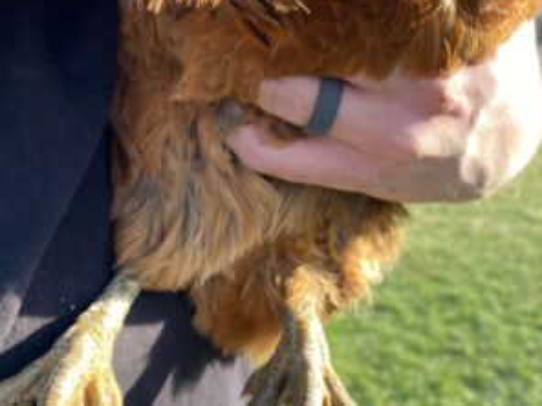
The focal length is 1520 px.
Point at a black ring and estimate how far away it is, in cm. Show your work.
Location: (325, 106)
Edge pixels: (314, 136), (336, 79)
Apparent size = sqrt((336 - 314)^2 + (136 - 79)^2) = 61 px
Physical size ≈ 2.1 cm
Depth = focal length * physical size / apparent size = 1520 * 2.1 / 61 = 52.3 cm
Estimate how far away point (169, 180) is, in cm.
54.9
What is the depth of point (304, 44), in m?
0.51
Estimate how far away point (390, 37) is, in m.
0.51
